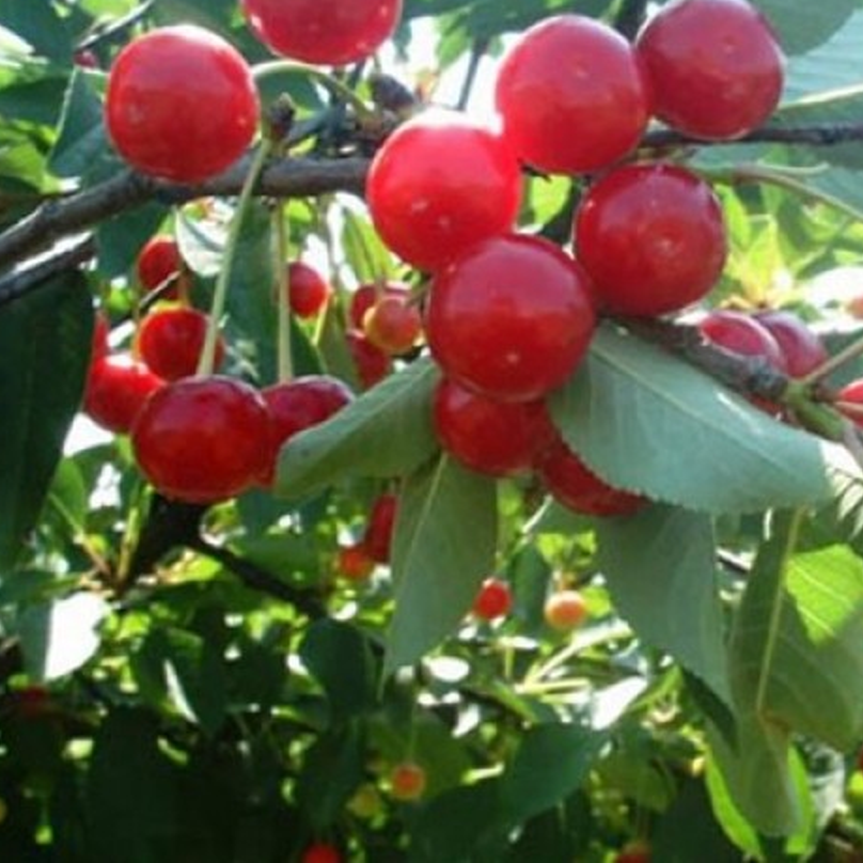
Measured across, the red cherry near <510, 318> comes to 0.7 inches.
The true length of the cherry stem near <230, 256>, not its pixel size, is 1.2 inches.
